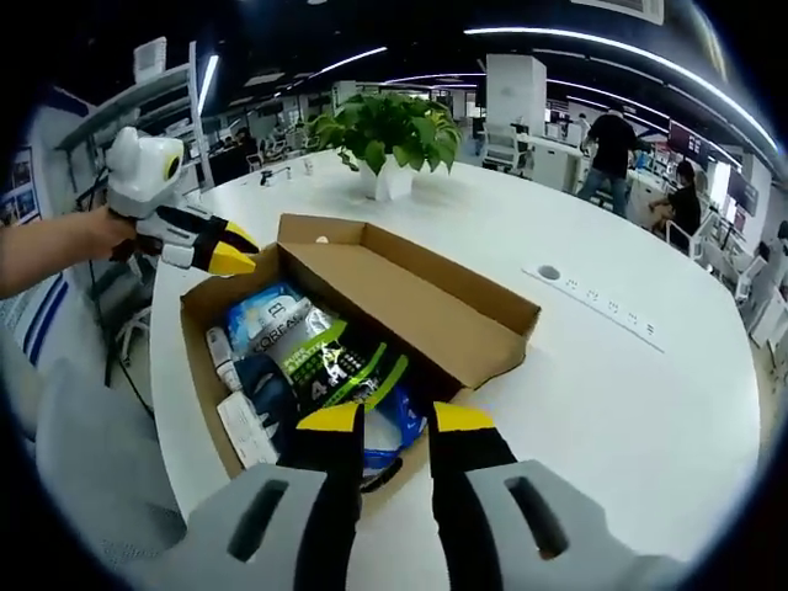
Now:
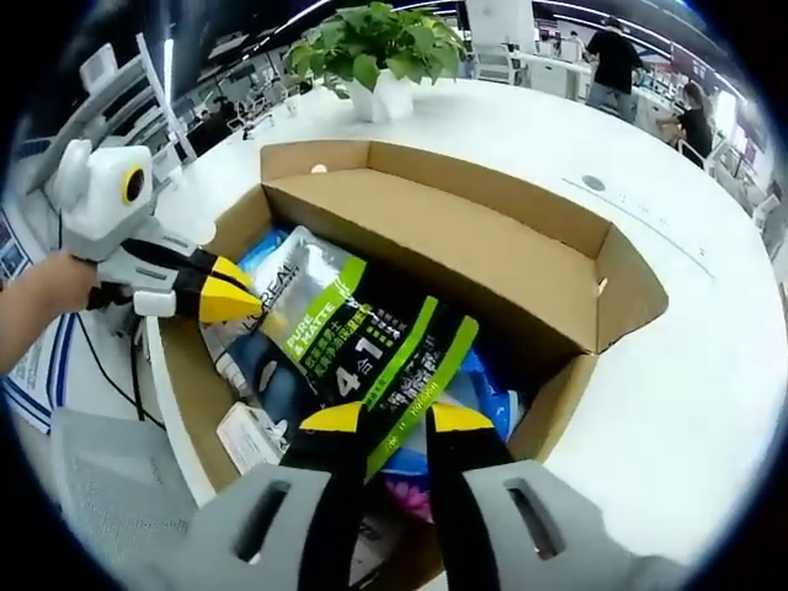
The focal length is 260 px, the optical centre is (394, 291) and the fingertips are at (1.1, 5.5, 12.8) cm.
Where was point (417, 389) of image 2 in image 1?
[363, 399]
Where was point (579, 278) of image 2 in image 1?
[488, 343]
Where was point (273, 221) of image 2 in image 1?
[281, 274]
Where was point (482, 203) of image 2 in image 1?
[441, 288]
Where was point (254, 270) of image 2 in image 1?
[261, 306]
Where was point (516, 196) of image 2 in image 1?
[469, 285]
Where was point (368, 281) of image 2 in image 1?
[343, 331]
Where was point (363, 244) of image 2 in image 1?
[344, 307]
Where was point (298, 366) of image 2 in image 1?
[288, 378]
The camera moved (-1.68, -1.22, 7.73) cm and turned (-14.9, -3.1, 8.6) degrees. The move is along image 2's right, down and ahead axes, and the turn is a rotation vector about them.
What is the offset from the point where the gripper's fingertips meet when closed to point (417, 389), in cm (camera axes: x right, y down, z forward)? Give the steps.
Same point in image 1: (363, 399)
Lens distortion: too large to triangulate
Depth by eye: about 11.9 cm
Right of the camera: about 1.1 cm
Down from the camera: about 4.8 cm
From the fingertips = (right, down, depth) - fingertips = (1.1, 4.8, 11.9) - (1.1, 5.5, 12.8) = (0.0, -0.7, -0.9) cm
Between the fingers? yes
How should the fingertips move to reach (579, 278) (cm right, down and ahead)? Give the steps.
Same point in image 1: (488, 343)
Lens distortion: too large to triangulate
Depth by eye: about 13.8 cm
Right of the camera: about 12.0 cm
Down from the camera: about -0.8 cm
From the fingertips = (right, down, depth) - fingertips = (12.0, -0.8, 13.8) - (1.1, 5.5, 12.8) = (10.9, -6.3, 1.0) cm
Between the fingers? no
